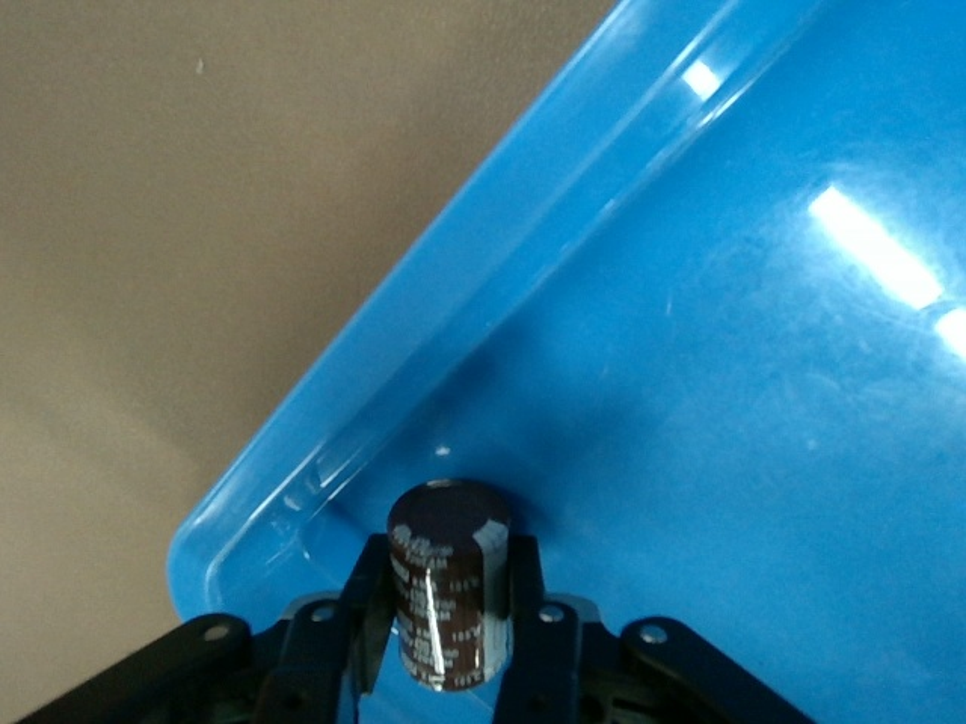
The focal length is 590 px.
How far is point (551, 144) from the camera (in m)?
0.092
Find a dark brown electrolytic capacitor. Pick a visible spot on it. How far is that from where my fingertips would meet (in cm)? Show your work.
Where the fingertips would meet: pixel (451, 589), depth ~ 16.4 cm
Dark brown electrolytic capacitor: pixel (452, 596), depth ~ 13.5 cm
Ahead = object depth - fingertip depth = 13.5 - 16.4 = -2.9 cm
Right of the fingertips ~ 0.2 cm
Down from the fingertips ~ -0.9 cm
Straight-line distance = sqrt(ahead**2 + right**2 + down**2) = sqrt((-2.9)**2 + 0.2**2 + (-0.9)**2) = 3.0 cm
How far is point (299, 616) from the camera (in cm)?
11.7
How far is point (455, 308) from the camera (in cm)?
10.6
